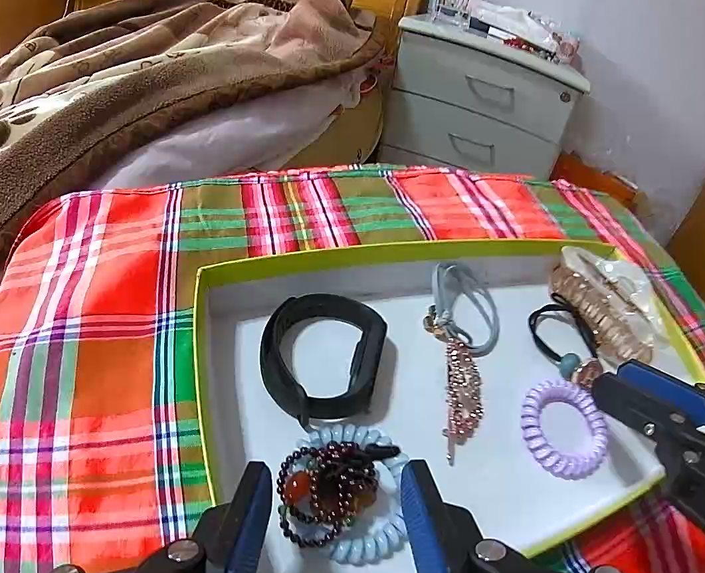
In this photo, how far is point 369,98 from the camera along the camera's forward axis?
2.676ft

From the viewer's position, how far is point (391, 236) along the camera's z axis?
255 mm

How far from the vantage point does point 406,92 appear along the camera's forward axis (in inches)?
31.85

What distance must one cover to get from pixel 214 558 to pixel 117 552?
0.083 metres

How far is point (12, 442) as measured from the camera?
127mm

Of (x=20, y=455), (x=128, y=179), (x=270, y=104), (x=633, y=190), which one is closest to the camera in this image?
(x=20, y=455)

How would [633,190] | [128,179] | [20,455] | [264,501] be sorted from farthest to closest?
[633,190], [128,179], [20,455], [264,501]

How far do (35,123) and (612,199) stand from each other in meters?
0.784

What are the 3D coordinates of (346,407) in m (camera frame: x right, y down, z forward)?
(-0.002, 0.047, 0.156)

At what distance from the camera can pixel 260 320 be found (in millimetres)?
197

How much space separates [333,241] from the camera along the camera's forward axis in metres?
0.246

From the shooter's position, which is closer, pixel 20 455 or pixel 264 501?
pixel 264 501

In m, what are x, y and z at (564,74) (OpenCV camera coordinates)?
(0.426, -0.456, 0.676)

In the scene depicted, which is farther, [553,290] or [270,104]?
[270,104]

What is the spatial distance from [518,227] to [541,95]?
0.607m

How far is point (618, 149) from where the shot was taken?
3.360 ft

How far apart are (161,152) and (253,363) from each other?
0.314 metres

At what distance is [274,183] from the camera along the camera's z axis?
0.955 ft

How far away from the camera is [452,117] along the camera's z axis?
2.664 feet

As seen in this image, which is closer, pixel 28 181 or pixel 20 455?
pixel 20 455

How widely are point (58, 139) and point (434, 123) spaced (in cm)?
72.4

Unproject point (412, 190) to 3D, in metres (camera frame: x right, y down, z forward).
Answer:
(0.046, -0.075, 0.307)

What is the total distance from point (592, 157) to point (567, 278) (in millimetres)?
1069
